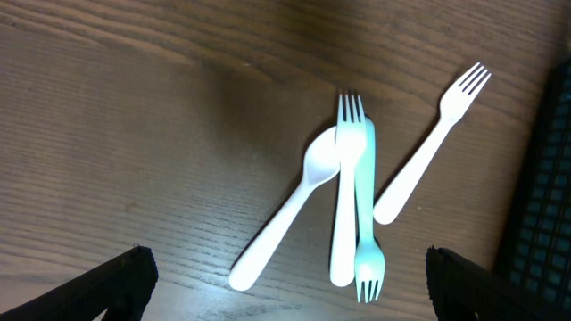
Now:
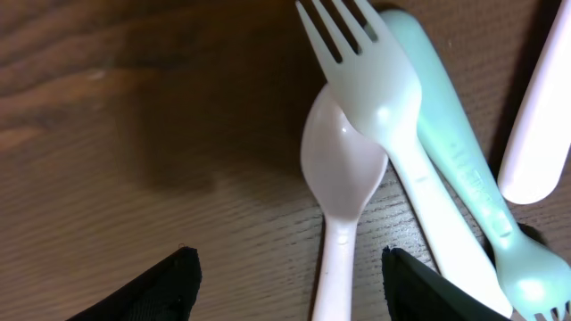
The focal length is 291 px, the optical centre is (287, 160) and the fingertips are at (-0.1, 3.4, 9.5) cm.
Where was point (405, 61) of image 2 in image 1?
[364, 135]
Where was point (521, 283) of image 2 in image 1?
[362, 262]
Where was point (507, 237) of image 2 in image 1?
[367, 234]
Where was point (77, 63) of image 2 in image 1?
[241, 55]
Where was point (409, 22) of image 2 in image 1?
[371, 124]
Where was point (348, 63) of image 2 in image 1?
[347, 123]
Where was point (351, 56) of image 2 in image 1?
[349, 122]
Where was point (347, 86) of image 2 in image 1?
[343, 130]
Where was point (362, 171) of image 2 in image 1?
[327, 168]
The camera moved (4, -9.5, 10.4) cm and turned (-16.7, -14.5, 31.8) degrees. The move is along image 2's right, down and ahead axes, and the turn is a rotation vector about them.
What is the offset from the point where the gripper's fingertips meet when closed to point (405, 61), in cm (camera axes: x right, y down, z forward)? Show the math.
Match in image 1: (364, 135)
Lens distortion: small
Corrected for the turn = (364, 135) rotated by (16.7, 14.5, -31.8) degrees = (402, -27)
Shift in y = -27 - 61 = -88 px
Pixels from centre = -27 - 160 = -187 px
Depth = (focal length * move down - pixels from centre * move ahead) / shift = (291 * (-9.5) - (-187) * 10.4) / (-88) = (-2764.5 - (-1944.8)) / (-88) = -819.7 / (-88) = 9.3 cm
Right of the camera = (x - centre x) * depth / focal length = (405 - 287) * 9.3 / 291 = 3.8 cm
Down from the camera = (y - centre y) * depth / focal length = (61 - 160) * 9.3 / 291 = -3.2 cm
From the fingertips = (right, down, depth) - fingertips = (3.8, -3.2, 9.3) - (-0.1, 3.4, 9.5) = (3.9, -6.6, -0.2) cm
If I closed now, would that point be between the fingertips? no
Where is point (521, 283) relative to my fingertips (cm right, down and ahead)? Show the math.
Match in image 1: (362, 262)
Lens distortion: small
Corrected for the turn = (362, 262) rotated by (16.7, 14.5, -31.8) degrees = (465, 104)
Shift in y = 104 - 283 = -179 px
Pixels from centre = 104 - 160 = -56 px
Depth = (focal length * move down - pixels from centre * move ahead) / shift = (291 * (-9.5) - (-56) * 10.4) / (-179) = (-2764.5 - (-582.4)) / (-179) = -2182.1 / (-179) = 12.2 cm
Right of the camera: about 10.0 cm
Down from the camera: about 5.2 cm
From the fingertips = (right, down, depth) - fingertips = (10.0, 5.2, 12.2) - (-0.1, 3.4, 9.5) = (10.1, 1.8, 2.7) cm
If I closed now, would that point be between the fingertips? no
